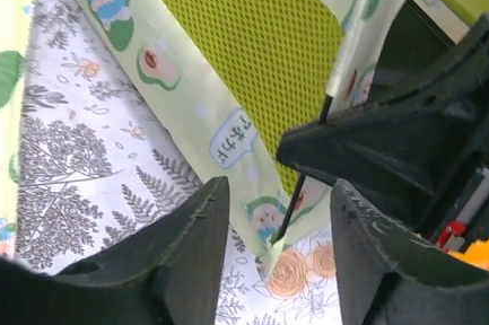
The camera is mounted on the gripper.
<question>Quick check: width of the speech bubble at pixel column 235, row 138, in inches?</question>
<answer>approx. 1.0 inches</answer>
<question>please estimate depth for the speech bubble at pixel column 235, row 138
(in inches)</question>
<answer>approx. 11.3 inches</answer>
